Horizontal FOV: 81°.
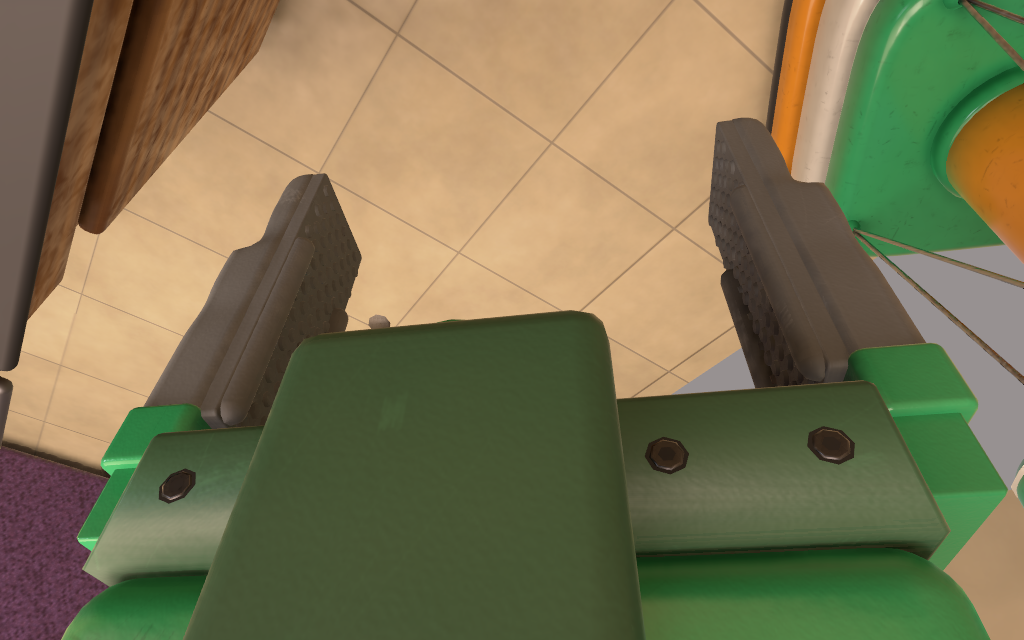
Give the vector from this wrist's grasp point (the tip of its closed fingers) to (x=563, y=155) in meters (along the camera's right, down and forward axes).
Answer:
(0.097, -0.284, 0.998)

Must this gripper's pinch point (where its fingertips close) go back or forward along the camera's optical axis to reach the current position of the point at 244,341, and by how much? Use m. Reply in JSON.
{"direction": "back", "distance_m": 0.045}

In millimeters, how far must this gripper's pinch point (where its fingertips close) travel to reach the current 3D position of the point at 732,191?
52

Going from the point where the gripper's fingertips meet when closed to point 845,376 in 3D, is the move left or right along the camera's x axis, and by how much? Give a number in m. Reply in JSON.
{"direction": "right", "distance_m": 0.046}

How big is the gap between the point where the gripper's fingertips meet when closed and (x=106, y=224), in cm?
62.4

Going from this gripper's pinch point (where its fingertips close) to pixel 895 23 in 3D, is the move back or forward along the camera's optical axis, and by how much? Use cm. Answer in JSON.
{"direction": "forward", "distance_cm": 54.4}

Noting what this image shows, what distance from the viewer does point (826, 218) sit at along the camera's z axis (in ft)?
0.353

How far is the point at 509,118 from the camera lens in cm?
110.3

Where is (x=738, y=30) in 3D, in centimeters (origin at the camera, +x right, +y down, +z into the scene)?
(37.2, -47.6, 98.5)

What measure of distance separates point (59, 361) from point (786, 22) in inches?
73.93

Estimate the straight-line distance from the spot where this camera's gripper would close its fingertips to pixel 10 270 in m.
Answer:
0.136

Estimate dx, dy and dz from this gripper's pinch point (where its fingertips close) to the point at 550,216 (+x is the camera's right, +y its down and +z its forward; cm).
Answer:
(7.8, -18.4, 109.7)

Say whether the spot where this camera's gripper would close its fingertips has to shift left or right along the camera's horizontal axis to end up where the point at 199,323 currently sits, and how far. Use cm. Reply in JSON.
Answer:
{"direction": "left", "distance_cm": 6.2}

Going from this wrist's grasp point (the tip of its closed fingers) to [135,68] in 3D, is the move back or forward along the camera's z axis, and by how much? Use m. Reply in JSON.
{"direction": "forward", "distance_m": 0.336}

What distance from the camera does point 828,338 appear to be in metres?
0.089

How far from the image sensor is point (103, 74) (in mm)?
406

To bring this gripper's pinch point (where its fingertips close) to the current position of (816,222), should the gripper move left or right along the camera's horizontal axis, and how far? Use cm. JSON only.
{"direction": "right", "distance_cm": 5.2}

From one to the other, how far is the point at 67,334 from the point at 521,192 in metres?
1.252

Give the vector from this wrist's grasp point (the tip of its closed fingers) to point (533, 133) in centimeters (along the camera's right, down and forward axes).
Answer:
(3.8, -31.7, 96.8)

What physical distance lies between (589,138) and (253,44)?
584 mm
